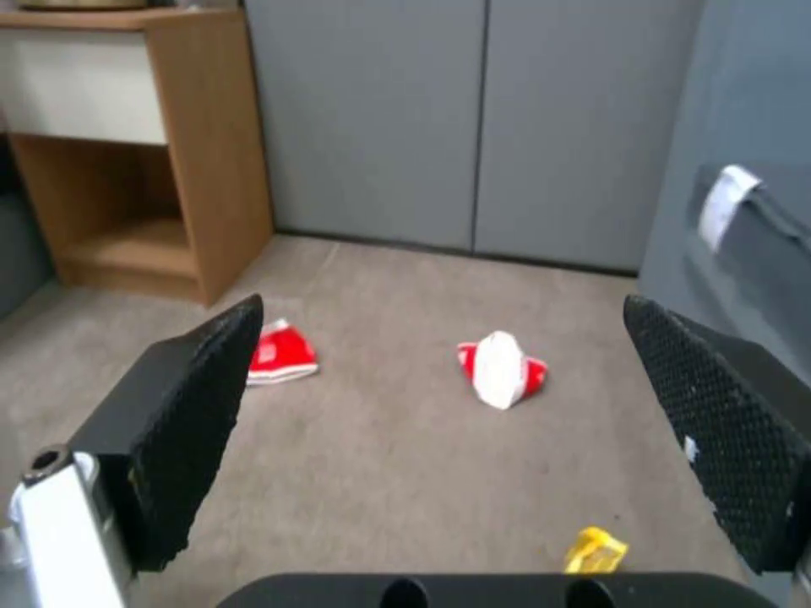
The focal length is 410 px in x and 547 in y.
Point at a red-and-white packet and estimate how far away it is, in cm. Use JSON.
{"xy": [505, 377], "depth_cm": 68.7}
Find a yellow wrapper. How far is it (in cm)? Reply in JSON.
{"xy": [598, 551], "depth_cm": 50.1}
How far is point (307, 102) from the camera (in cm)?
98.3
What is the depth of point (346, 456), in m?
0.611
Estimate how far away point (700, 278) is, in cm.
61.1
